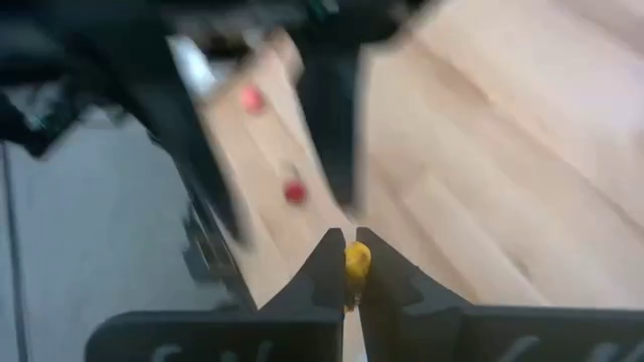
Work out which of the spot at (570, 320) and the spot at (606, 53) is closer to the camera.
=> spot at (570, 320)
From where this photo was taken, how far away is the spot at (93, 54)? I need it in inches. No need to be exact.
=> 4
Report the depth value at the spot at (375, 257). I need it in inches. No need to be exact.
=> 3
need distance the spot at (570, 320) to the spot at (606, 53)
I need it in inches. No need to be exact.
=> 15
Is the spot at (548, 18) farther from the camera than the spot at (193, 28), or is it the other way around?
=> spot at (548, 18)
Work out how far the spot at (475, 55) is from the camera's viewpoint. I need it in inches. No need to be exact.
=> 14
